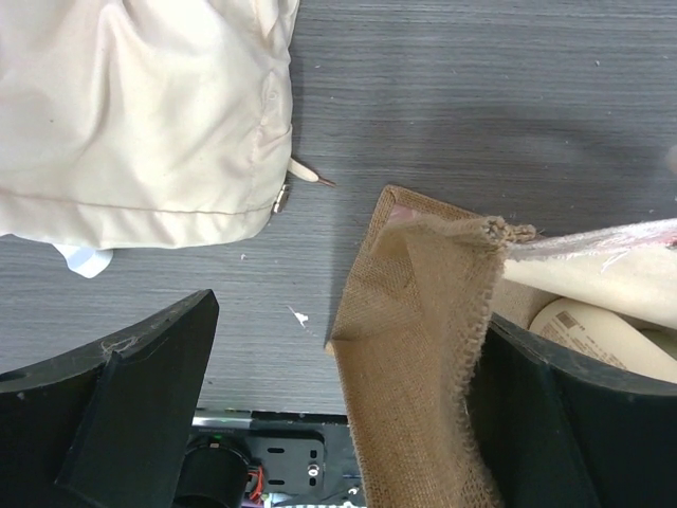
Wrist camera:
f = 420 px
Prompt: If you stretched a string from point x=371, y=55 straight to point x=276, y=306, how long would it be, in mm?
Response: 202

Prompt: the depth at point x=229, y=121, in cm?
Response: 25

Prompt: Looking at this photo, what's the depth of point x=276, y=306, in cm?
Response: 34

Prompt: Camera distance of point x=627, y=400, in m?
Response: 0.06

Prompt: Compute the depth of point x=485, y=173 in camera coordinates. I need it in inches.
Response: 12

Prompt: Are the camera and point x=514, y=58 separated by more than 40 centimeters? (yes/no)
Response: no

